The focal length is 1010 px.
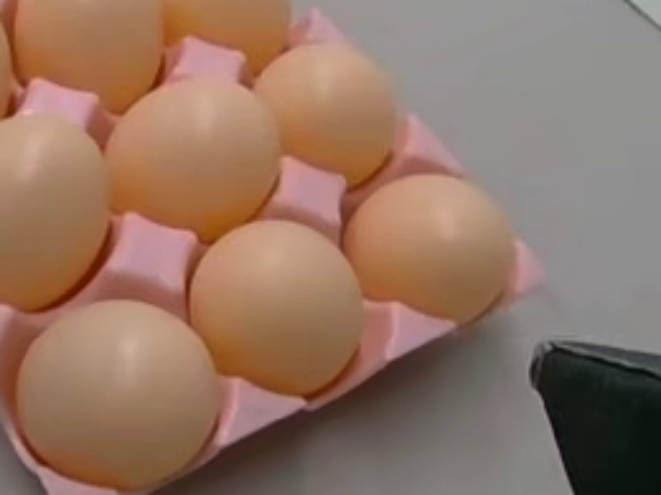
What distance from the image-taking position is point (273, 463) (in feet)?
0.758

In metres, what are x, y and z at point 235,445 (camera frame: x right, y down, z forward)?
(-0.022, 0.046, 0.231)

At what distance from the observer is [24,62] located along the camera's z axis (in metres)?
0.248

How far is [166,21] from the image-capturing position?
0.881 feet

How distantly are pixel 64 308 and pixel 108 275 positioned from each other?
0.040 feet

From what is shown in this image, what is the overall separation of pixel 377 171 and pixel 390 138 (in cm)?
1.0

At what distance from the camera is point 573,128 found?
0.348 meters

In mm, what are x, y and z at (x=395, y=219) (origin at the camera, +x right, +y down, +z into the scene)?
(14, -6, 241)

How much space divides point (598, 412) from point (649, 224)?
238 mm

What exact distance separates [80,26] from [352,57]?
0.069 meters

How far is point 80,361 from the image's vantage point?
191 mm

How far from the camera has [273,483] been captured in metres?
0.228

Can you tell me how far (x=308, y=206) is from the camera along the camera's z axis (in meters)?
0.241

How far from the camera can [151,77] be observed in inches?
10.27

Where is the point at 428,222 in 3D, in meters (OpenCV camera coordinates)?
(0.022, -0.006, 0.239)

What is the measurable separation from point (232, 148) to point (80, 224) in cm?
4.0

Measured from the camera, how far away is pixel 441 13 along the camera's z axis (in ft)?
1.223
